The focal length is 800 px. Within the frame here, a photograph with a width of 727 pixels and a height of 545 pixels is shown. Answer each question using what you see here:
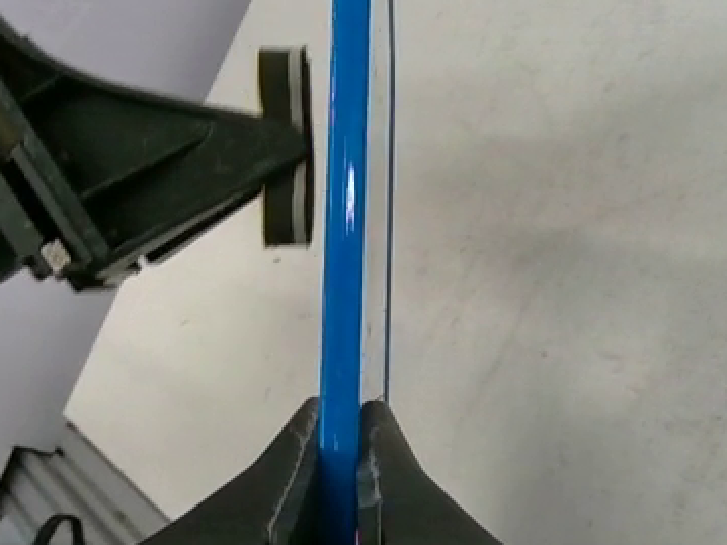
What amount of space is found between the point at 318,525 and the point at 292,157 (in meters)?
0.195

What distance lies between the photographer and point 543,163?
0.448 metres

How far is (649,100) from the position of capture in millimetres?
412

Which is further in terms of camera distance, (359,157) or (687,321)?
(687,321)

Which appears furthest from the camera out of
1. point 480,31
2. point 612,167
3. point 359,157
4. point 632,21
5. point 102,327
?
point 102,327

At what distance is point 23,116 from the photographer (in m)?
0.263

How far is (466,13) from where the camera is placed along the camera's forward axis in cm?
55.7

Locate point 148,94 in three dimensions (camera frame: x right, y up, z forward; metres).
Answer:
(-0.073, 0.061, 0.277)

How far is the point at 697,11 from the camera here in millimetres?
412

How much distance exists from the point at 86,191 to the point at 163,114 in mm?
38

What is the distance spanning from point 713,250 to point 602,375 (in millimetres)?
75

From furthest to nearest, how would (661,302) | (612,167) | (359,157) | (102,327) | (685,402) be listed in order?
(102,327), (612,167), (661,302), (685,402), (359,157)

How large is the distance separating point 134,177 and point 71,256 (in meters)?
0.034

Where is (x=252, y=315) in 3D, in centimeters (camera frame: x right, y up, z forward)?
(-8.4, -3.3, 60.6)

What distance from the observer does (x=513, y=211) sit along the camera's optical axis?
450mm

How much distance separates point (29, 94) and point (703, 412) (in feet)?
0.931

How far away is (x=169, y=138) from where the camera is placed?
0.280 m

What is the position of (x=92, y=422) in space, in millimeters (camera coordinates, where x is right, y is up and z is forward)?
(-253, -140, 736)

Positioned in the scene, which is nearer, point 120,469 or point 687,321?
point 687,321

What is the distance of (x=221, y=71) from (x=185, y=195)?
576mm

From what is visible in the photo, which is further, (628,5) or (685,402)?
(628,5)

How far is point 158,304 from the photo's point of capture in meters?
0.728

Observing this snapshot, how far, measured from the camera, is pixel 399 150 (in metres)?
0.551
